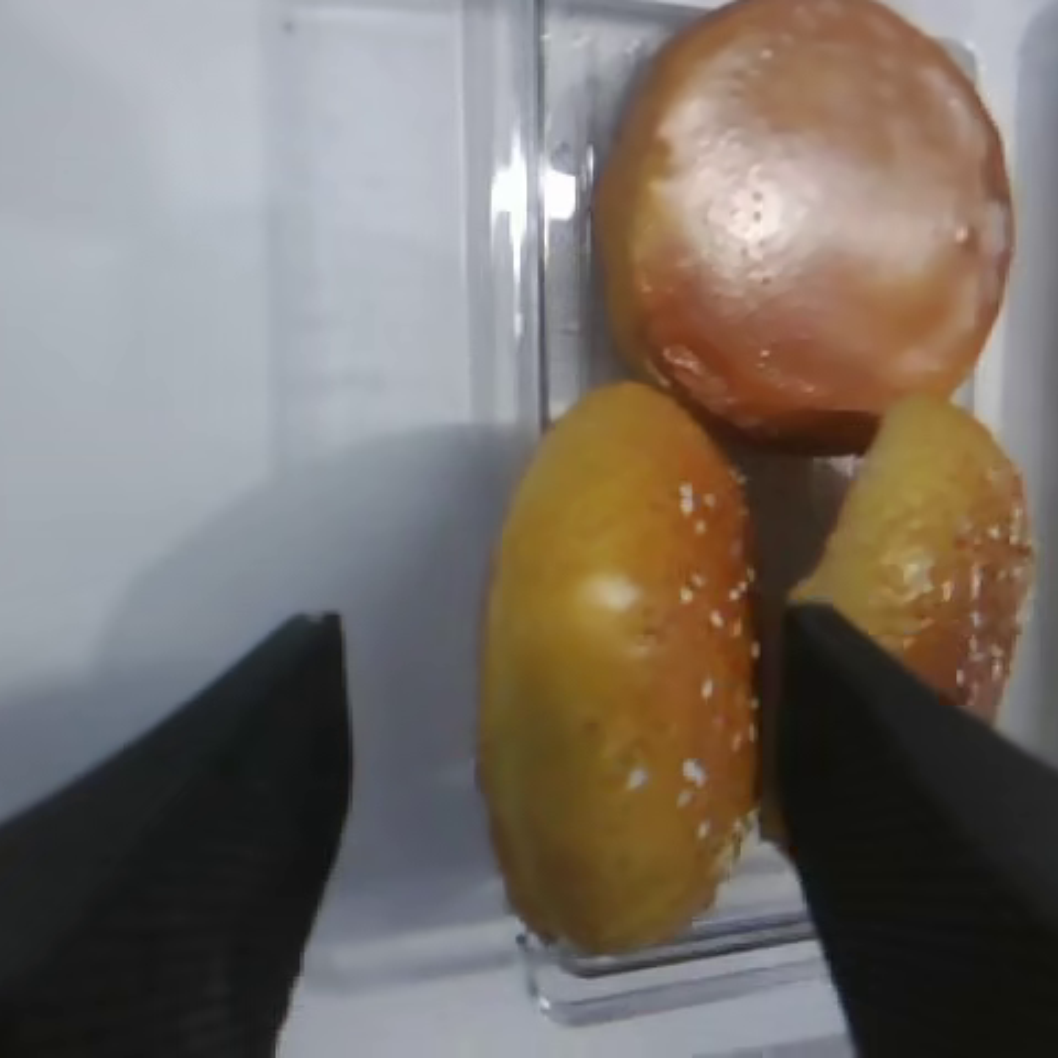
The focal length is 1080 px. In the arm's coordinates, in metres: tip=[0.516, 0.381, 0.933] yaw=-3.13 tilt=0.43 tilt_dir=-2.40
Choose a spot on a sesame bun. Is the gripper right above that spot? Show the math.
Sesame bun: pixel (620, 660)
Spot straight below the gripper: (507, 678)
Offset right in the picture ≈ 0.015 m
Offset up in the picture ≈ 0.002 m
Picture right, in the arm's axes = (cos(yaw), sin(yaw)) = (cos(-3.13), sin(-3.13)) = (-1.000, -0.012)
Picture up, in the arm's axes = (-sin(yaw), cos(yaw)) = (0.012, -1.000)
Move = offset right × picture right + offset up × picture up = 0.015 × (-1.000, -0.012) + 0.002 × (0.012, -1.000) = (-0.015, -0.002) m
Goal = tip + move = (0.516, 0.381) + (-0.015, -0.002) = (0.501, 0.379) m
Distance to move = √((-0.015)² + (-0.002)²) = 0.015 m
Lined up (within 0.02 m)? 0.015 < 0.02, so yes
